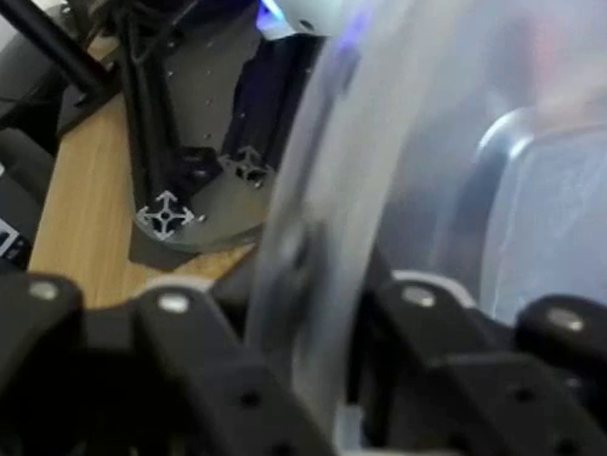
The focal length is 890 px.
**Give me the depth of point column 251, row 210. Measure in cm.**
53.7 cm

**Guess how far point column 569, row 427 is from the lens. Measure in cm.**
10.0 cm

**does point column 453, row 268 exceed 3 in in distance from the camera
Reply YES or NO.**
YES

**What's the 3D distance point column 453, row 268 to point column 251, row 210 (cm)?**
35.3 cm

